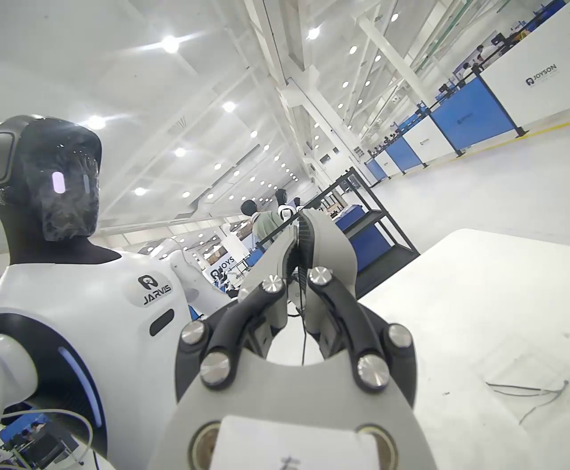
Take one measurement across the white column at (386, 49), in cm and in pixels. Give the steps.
Physical size ~ 226.4 cm
Opposite edges: (359, 16), (432, 103)
Size in the image = sqrt((432 - 359)**2 + (103 - 16)**2) = 114 px
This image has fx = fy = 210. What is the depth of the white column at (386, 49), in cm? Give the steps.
Distance = focal length * physical size / size in the image = 210 * 226.4 / 114 = 417.1 cm
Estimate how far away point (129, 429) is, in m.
0.284
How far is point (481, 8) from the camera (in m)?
3.443
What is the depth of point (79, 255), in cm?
35.2
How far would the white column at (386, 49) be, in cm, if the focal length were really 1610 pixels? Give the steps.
Distance = focal length * physical size / size in the image = 1610 * 226.4 / 114 = 3197.4 cm
